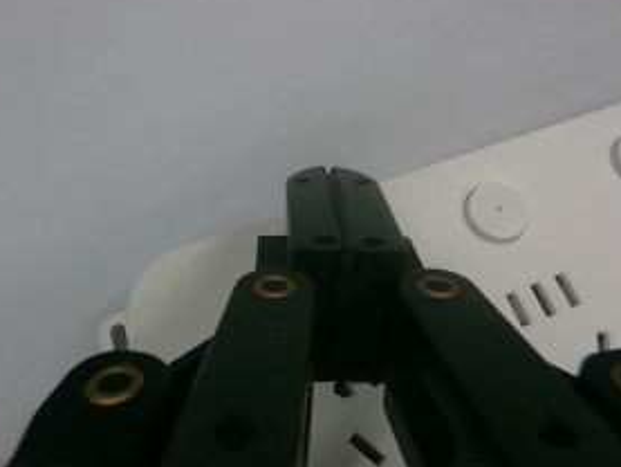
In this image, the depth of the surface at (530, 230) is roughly 11.5cm.
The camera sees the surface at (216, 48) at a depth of 16.6cm.
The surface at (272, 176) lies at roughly 14.9cm from the camera.
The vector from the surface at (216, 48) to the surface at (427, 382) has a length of 13.9cm.
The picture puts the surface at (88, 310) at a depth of 13.0cm.
